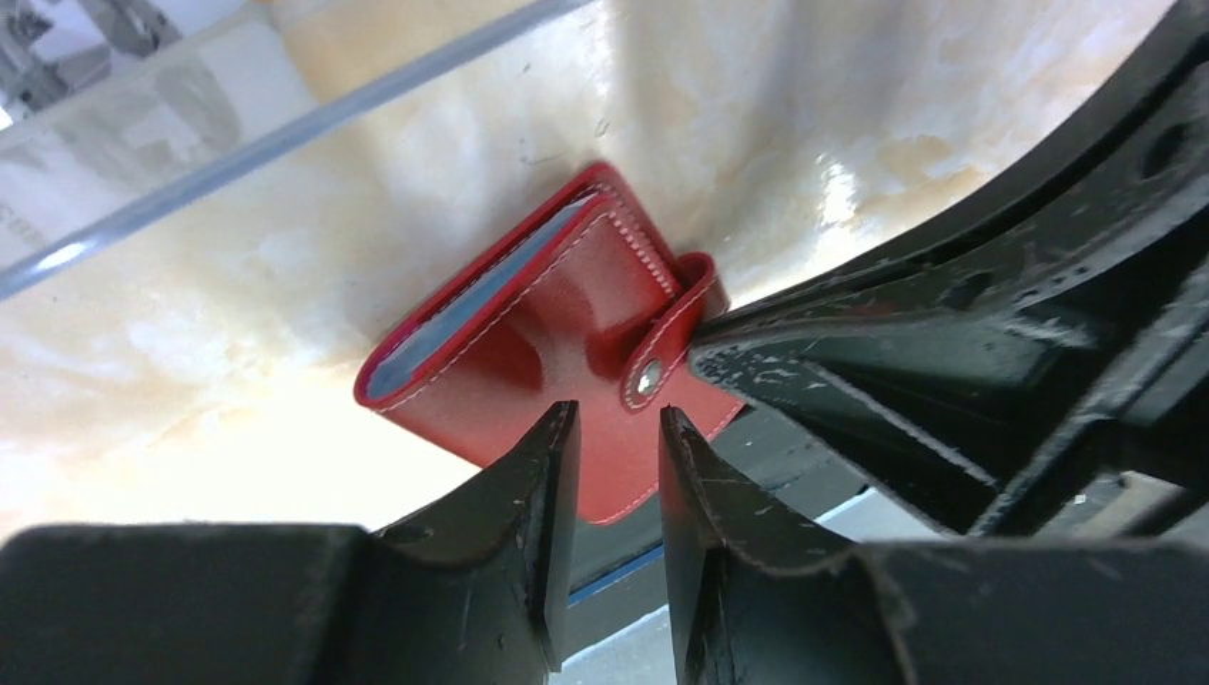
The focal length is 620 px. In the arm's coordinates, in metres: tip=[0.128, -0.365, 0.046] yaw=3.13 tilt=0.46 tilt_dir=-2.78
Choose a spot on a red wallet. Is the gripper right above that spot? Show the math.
Red wallet: at (561, 321)
Going straight down, the gripper lands at: (585, 375)
Offset right in the picture ~ -0.005 m
Offset up in the picture ~ 0.019 m
Picture right, in the arm's axes = (cos(yaw), sin(yaw)) = (cos(3.13), sin(3.13)) = (-1.000, 0.012)
Picture up, in the arm's axes = (-sin(yaw), cos(yaw)) = (-0.012, -1.000)
Move = offset right * picture right + offset up * picture up = -0.005 * (-1.000, 0.012) + 0.019 * (-0.012, -1.000) = (0.005, -0.019) m
New position = tip + move = (0.128, -0.365) + (0.005, -0.019) = (0.133, -0.384) m
Length of the move = sqrt(0.005**2 + (-0.019)**2) = 0.01965 m
Lined up (within 0.02 m)? 0.01965 < 0.02, so yes
